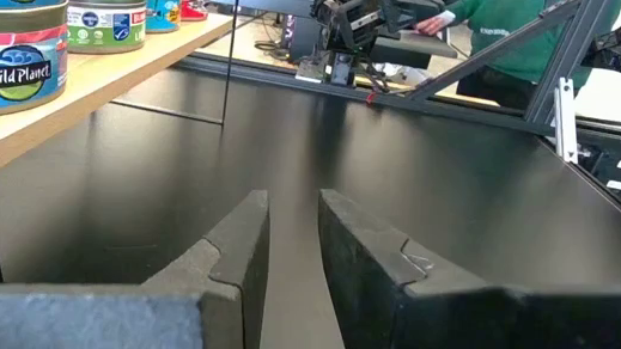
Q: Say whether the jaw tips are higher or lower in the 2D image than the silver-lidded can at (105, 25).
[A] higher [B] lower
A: [B] lower
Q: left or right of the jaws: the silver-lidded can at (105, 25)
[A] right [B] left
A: [B] left
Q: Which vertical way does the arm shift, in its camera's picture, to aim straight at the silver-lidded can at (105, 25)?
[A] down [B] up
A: [B] up
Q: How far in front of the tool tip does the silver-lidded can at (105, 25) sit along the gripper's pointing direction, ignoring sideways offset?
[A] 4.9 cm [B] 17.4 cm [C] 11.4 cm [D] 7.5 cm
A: [B] 17.4 cm
